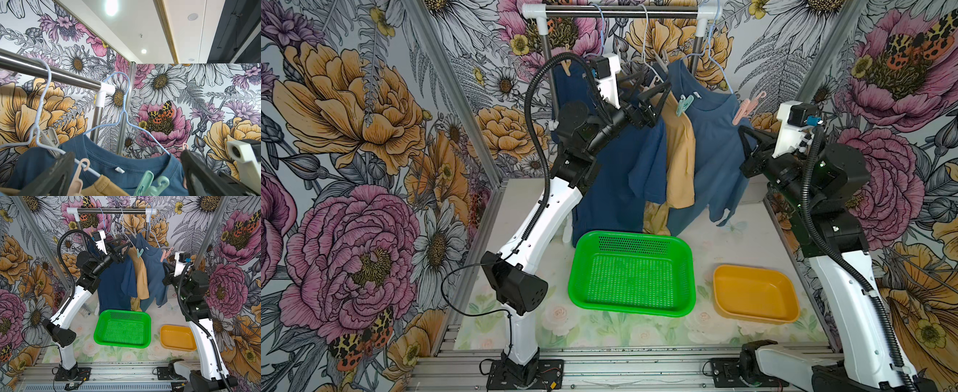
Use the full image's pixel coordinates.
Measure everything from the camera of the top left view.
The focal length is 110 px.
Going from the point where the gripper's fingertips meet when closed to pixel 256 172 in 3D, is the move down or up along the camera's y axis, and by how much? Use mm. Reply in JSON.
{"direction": "down", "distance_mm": 72}

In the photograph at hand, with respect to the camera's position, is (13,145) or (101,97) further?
(13,145)

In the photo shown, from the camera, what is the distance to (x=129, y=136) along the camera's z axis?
762 millimetres

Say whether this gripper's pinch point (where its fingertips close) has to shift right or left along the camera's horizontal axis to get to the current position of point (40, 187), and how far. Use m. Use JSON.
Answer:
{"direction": "left", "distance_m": 0.046}

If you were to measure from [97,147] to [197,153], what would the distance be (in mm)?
549

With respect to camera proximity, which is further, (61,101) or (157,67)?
(157,67)

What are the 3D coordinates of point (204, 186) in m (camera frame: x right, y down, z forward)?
(0.051, 0.057, 0.077)

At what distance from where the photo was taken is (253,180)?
20.1 cm

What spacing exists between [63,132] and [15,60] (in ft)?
1.167

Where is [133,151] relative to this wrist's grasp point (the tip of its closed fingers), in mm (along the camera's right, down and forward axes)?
(18, 279, 639)

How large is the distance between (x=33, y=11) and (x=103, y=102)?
1.069 ft

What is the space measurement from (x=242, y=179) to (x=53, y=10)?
25.27 inches

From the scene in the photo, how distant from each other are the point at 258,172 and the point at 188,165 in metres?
0.210

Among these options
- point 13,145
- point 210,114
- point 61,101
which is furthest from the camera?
point 210,114

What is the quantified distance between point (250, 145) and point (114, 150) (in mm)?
684

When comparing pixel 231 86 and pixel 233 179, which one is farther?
pixel 231 86

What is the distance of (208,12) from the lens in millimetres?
1483

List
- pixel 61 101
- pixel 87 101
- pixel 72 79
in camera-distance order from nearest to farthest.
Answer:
1. pixel 72 79
2. pixel 61 101
3. pixel 87 101

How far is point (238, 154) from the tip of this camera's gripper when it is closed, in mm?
240

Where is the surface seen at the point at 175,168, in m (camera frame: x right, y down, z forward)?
(0.086, 0.126, 0.214)

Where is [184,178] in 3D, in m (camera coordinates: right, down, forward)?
(0.100, 0.141, 0.211)

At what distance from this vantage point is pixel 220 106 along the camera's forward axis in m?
0.543

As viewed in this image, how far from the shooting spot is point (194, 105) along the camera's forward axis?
595mm

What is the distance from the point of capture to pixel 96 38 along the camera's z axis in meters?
0.508

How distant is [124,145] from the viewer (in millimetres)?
773

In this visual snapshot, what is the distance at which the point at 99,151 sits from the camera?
23.3cm

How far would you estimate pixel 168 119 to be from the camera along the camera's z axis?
65.1cm
